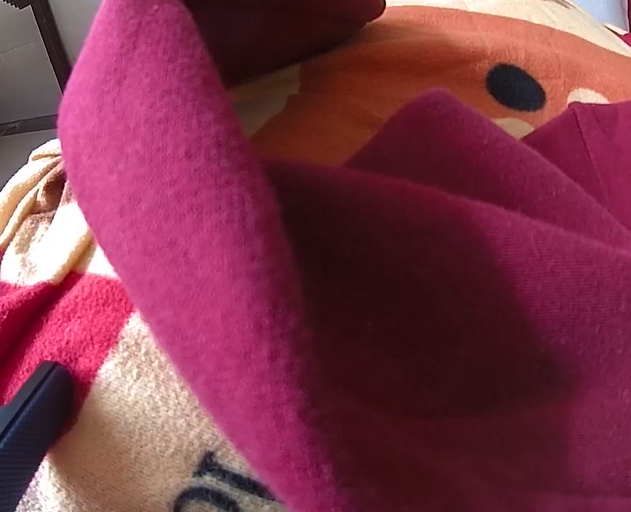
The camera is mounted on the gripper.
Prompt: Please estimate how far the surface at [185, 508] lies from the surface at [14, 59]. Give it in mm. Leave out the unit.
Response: 1903

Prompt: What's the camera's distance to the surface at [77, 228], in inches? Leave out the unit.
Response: 5.0

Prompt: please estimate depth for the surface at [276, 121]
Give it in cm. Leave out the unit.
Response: 16.6

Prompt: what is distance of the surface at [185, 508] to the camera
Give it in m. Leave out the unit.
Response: 0.075

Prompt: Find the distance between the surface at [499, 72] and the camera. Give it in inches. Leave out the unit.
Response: 7.0

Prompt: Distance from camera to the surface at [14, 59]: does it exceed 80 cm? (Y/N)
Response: Y

